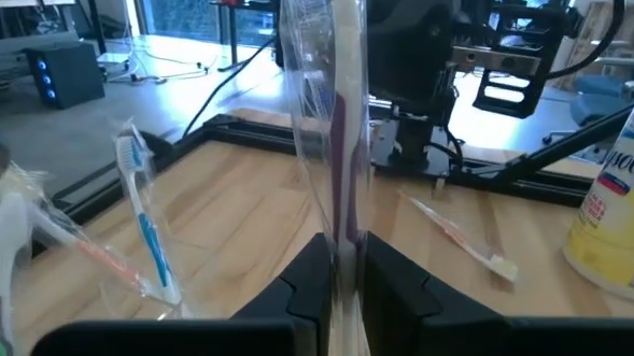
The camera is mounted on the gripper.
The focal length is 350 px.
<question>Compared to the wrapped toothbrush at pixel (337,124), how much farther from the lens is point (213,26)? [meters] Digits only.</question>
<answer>4.705</answer>
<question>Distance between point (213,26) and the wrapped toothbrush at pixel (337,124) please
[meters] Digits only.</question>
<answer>5.339</answer>
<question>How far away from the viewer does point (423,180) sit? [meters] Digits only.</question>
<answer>0.560</answer>
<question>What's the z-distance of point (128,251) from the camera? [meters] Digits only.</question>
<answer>0.382</answer>
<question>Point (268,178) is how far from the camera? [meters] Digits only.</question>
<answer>0.540</answer>
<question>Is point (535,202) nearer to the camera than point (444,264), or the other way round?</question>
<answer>point (444,264)</answer>
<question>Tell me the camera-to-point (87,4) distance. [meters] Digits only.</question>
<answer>3.688</answer>
